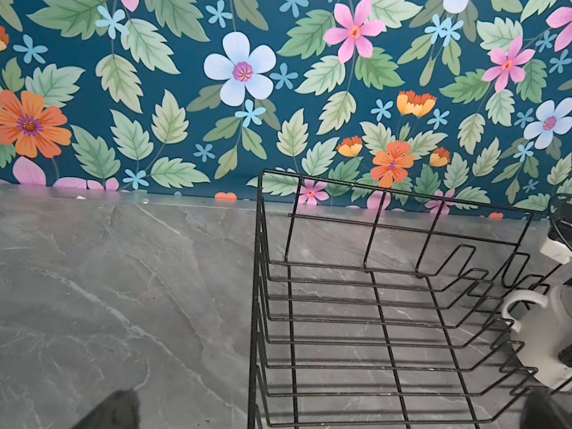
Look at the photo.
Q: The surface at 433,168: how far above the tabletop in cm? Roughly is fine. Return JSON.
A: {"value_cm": 7}
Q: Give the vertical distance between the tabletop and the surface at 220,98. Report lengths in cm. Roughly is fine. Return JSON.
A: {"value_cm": 14}
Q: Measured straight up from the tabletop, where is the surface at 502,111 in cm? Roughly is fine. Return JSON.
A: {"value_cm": 18}
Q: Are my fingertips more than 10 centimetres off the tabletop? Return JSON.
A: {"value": true}
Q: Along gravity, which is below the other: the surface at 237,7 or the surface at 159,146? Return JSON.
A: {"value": "surface at 159,146"}
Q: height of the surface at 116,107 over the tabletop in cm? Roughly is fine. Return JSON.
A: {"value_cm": 11}
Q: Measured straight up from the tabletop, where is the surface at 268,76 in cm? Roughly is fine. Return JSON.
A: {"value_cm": 18}
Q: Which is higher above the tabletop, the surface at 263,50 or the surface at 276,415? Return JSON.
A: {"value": "surface at 263,50"}
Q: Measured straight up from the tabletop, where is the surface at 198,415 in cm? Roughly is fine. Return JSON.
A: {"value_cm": 0}
